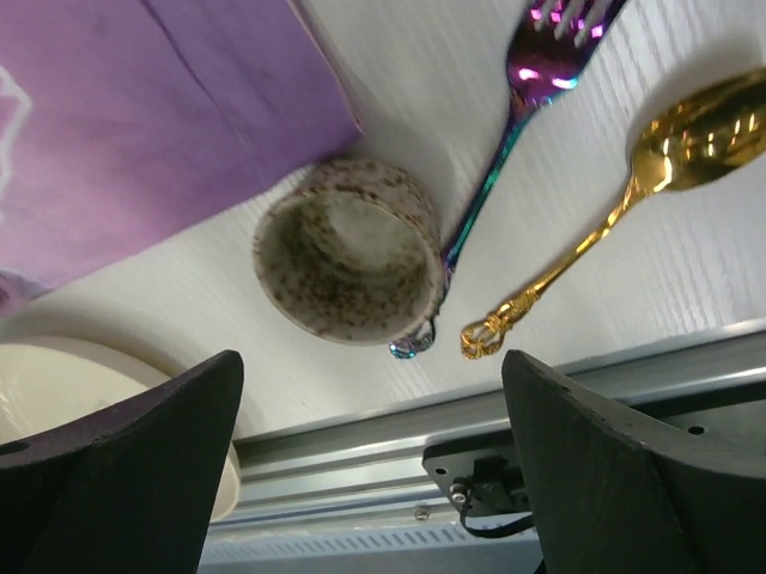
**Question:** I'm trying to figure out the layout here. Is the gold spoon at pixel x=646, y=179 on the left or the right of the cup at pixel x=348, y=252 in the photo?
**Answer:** right

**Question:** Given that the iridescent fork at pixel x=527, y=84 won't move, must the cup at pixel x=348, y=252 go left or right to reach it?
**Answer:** right

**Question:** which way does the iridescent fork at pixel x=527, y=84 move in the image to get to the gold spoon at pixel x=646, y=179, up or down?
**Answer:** down

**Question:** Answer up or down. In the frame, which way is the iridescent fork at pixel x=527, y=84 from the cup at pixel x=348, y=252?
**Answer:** up

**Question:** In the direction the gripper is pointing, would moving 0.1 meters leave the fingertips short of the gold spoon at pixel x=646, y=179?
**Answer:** no

